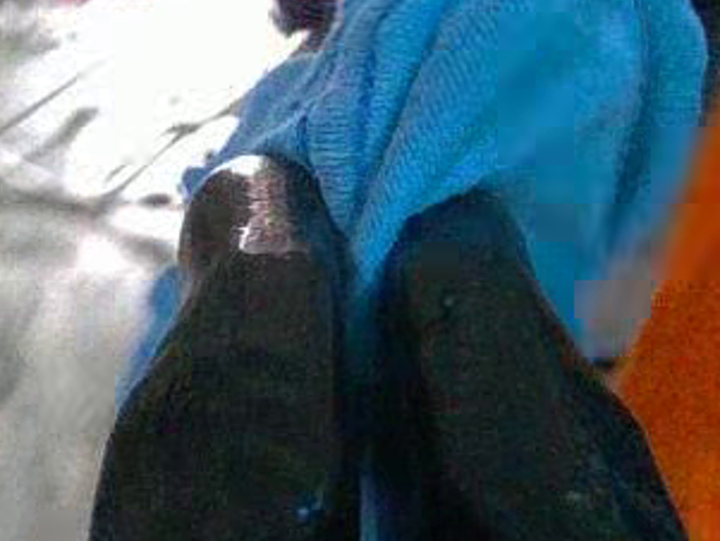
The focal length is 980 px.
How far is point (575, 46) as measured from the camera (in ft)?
0.29

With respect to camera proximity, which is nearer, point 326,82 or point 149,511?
point 149,511

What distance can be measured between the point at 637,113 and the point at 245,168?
1.69 inches

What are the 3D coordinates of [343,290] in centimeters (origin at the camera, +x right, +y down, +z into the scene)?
(-0.1, 0.1, 7.7)

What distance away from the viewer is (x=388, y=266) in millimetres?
77

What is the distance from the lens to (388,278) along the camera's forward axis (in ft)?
0.25

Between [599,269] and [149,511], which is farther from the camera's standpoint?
[599,269]

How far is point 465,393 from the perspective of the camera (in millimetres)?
65

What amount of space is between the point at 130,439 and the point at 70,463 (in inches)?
41.30

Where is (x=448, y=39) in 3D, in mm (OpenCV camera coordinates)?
(8, -20, 84)

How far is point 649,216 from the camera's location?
10.9 cm

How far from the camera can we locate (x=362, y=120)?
3.35 inches

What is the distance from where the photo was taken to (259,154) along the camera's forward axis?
87mm

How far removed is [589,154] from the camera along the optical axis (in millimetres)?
95

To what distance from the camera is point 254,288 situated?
0.225 feet

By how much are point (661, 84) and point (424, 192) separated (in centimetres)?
3.6

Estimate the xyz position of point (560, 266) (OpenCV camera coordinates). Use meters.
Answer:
(0.020, -0.001, 0.102)

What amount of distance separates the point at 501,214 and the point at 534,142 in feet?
0.03

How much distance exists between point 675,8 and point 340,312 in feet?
0.17
